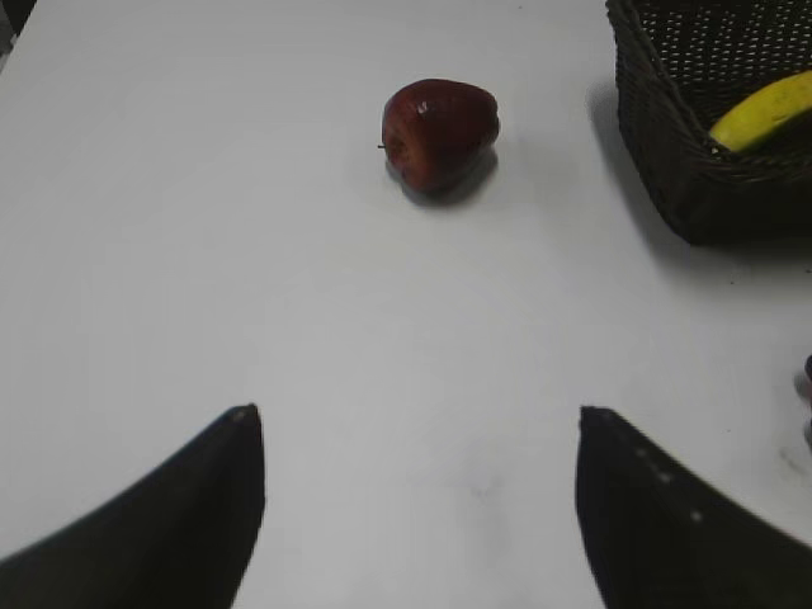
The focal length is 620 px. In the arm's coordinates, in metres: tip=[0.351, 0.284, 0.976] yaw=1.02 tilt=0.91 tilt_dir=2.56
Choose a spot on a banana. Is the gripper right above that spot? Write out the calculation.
Banana: pixel (764, 113)
Spot straight below the gripper: (394, 587)
Gap right in the picture ≈ 0.245 m
Gap up in the picture ≈ 0.291 m
Picture right, in the arm's axes = (cos(yaw), sin(yaw)) = (cos(1.02), sin(1.02)) = (0.523, 0.852)
Picture up, in the arm's axes = (-sin(yaw), cos(yaw)) = (-0.852, 0.523)
Move = gap right × picture right + gap up × picture up = 0.245 × (0.523, 0.852) + 0.291 × (-0.852, 0.523) = (-0.120, 0.361) m
Goal = tip + move = (0.351, 0.284) + (-0.120, 0.361) = (0.231, 0.645) m
Length of the move = √((-0.120)² + 0.361²) = 0.380 m
Lined up (within 0.02 m)? 0.380 ≥ 0.02, so no
